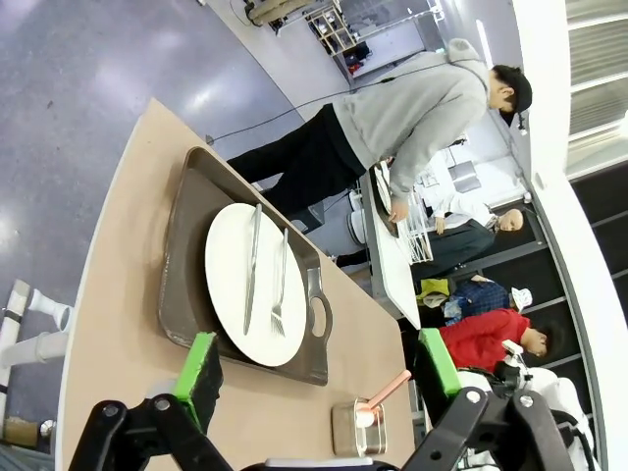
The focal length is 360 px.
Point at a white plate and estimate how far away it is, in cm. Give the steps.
Location: (230, 237)
Endpoints: (233, 204), (277, 365)
Apparent size = √((277 - 233)² + (365 - 204)²) = 167 px
True size ≈ 25.1 cm
Distance from the camera = focal length · true size / apparent size = 360 · 25.1 / 167 = 54.1 cm
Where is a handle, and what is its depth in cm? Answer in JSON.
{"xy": [391, 388], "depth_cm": 67.8}
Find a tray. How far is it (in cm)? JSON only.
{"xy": [208, 186], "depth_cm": 52.3}
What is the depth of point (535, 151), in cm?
349.6
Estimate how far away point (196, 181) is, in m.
0.50
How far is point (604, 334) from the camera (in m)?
2.86
